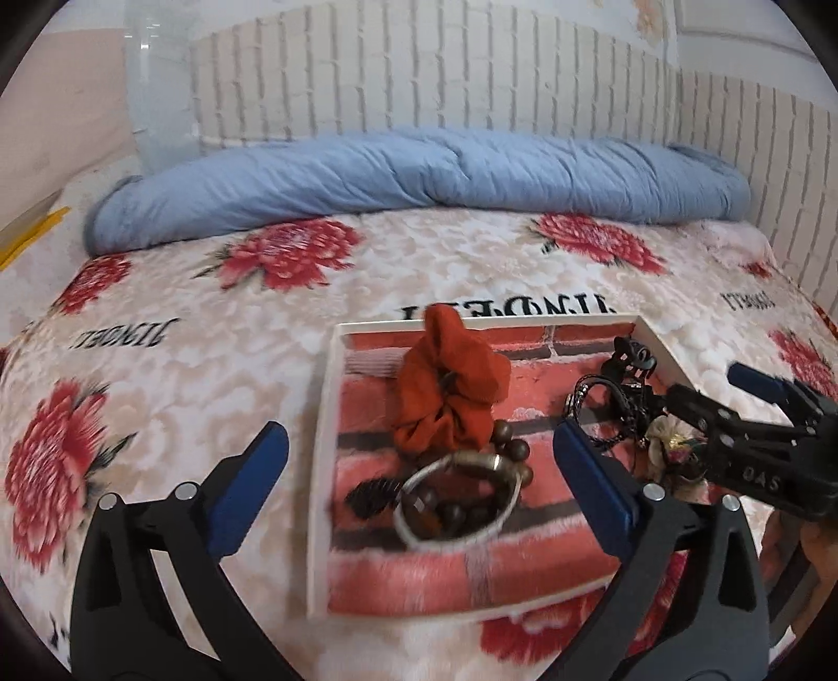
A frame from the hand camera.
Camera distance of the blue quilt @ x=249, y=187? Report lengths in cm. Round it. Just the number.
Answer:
55
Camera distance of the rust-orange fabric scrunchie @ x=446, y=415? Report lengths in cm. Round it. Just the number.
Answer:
20
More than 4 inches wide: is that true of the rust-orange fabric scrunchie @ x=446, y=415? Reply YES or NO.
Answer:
NO.
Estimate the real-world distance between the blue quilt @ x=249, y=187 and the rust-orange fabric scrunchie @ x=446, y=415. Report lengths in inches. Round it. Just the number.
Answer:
24
